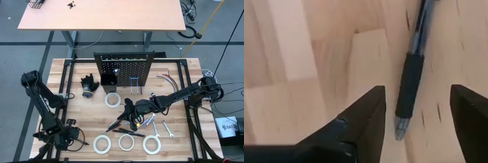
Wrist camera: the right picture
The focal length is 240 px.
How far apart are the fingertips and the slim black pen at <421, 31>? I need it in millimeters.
Approx. 49 mm.
